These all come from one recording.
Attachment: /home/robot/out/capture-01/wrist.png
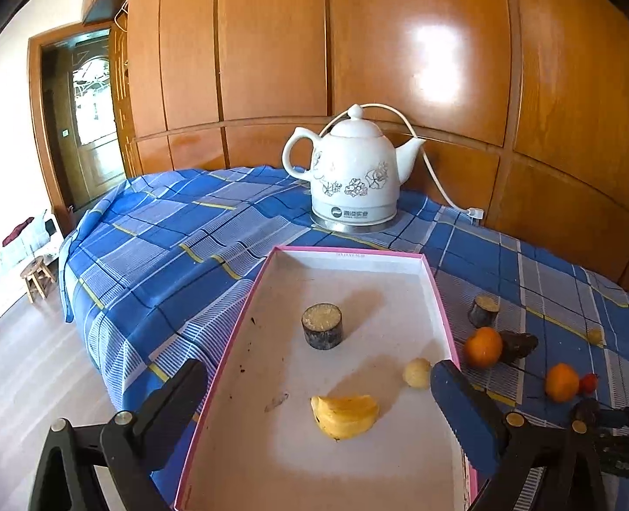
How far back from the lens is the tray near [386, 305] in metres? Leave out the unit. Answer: 0.280
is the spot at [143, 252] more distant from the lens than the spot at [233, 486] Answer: yes
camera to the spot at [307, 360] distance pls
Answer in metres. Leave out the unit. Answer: 0.225
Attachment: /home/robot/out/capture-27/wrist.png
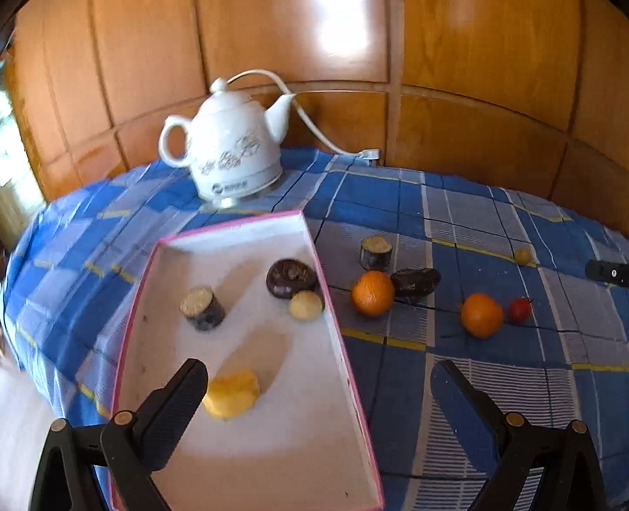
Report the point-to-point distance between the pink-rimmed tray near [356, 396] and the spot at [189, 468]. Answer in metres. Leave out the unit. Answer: 0.137
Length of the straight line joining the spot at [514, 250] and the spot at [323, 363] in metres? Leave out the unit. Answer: 0.307
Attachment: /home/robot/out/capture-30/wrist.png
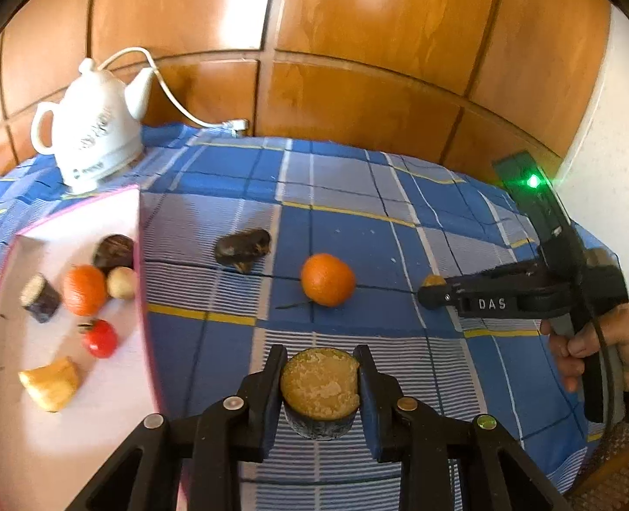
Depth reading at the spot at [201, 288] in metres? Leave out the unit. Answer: 0.198
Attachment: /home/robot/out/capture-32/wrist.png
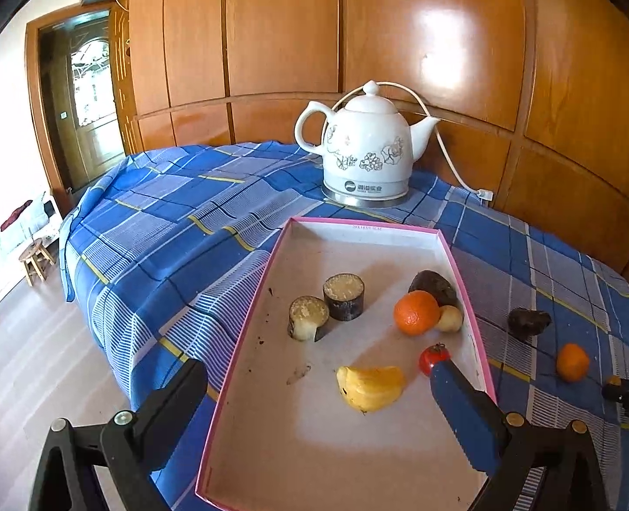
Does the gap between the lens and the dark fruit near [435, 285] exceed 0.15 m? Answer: yes
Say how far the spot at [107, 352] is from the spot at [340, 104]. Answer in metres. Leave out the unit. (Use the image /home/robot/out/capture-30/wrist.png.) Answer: 0.494
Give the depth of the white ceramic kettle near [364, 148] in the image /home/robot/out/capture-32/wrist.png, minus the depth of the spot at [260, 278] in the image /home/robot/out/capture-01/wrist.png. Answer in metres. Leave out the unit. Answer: 0.078
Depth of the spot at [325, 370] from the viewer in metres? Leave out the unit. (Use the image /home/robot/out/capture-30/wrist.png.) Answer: 0.094
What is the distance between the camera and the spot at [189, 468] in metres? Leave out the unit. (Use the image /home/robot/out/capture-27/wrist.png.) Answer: 0.133
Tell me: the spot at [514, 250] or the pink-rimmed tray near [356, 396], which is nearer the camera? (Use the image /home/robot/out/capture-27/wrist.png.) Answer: pink-rimmed tray near [356, 396]
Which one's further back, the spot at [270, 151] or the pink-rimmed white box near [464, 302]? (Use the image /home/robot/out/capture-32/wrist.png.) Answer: spot at [270, 151]
